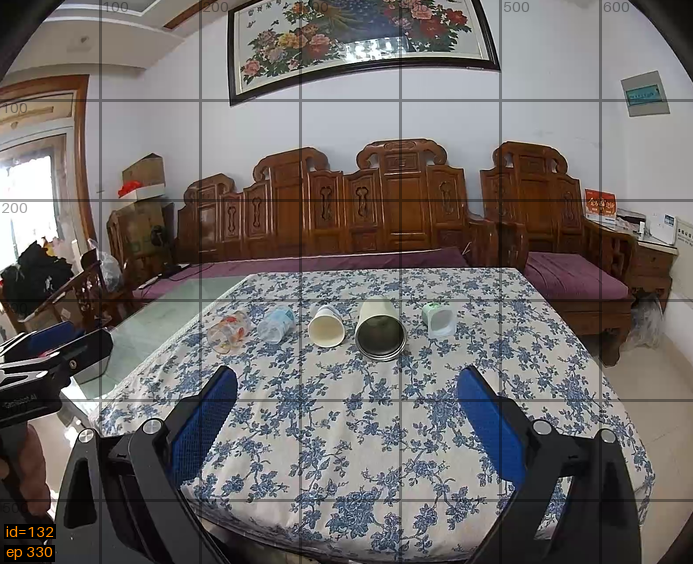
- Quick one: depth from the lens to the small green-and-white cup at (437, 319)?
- ~0.51 meters
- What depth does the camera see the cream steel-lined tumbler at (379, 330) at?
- ~0.48 meters
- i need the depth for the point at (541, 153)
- ~1.18 meters
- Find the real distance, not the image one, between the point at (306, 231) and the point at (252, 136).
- ~0.80 meters
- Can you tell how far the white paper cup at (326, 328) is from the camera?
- ~0.53 meters
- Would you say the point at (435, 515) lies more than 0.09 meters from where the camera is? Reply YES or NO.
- YES
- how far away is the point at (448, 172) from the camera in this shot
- ~1.38 meters
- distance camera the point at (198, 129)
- ~1.67 meters
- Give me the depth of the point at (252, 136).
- ~1.62 meters
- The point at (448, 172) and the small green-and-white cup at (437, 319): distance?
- ~1.18 meters
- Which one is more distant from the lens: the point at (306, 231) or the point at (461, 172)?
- the point at (306, 231)
